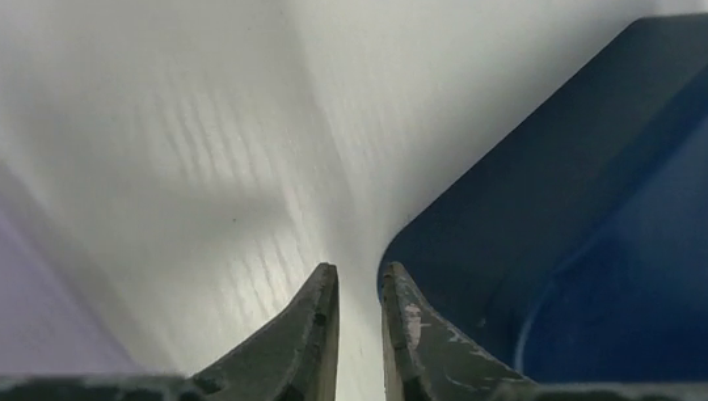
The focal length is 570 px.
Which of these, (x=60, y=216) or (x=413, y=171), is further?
(x=413, y=171)

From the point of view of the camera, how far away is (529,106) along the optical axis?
0.22 meters

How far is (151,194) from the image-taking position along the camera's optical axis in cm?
15.6

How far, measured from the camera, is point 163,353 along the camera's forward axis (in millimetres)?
165

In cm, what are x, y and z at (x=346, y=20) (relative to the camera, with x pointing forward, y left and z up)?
(17.6, 0.2, 5.6)

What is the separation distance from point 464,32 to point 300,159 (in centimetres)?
7.7

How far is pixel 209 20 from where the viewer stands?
0.510 ft

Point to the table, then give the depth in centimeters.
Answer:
(197, 80), 15.7 centimeters

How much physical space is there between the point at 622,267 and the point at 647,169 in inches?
1.17

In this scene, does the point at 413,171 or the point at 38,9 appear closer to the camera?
the point at 38,9

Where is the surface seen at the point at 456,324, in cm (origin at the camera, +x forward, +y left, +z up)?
(15.8, -2.9, -3.5)

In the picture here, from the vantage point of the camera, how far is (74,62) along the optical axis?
141mm

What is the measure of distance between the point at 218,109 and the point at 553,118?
0.12 m

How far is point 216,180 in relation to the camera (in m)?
0.16

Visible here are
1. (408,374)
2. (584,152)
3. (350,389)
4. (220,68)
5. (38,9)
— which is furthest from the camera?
(350,389)

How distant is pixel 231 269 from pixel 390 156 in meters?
0.06

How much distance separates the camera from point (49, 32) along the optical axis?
0.14 metres

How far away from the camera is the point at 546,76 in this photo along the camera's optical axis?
0.734 feet
